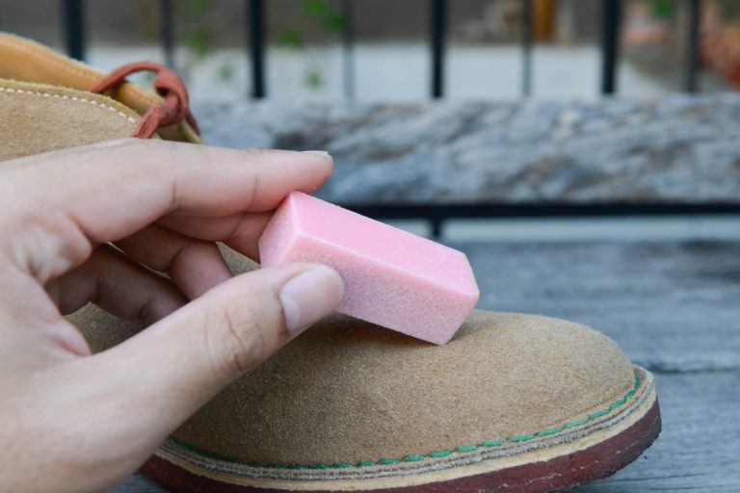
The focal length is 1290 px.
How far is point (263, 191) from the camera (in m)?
0.292
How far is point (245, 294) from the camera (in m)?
0.261
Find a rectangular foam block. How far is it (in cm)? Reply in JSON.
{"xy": [375, 267], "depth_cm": 28.8}
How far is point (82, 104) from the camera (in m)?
0.319
